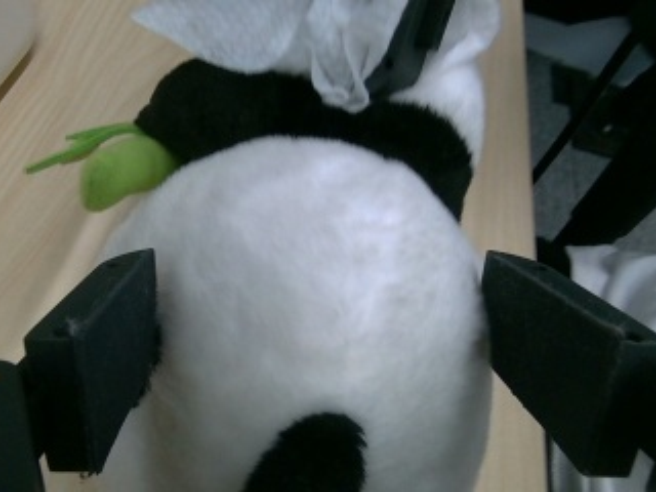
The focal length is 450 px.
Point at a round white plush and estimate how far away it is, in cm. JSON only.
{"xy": [322, 306], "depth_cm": 9.0}
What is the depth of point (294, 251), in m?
0.104
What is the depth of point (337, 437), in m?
0.079
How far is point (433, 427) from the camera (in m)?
0.086
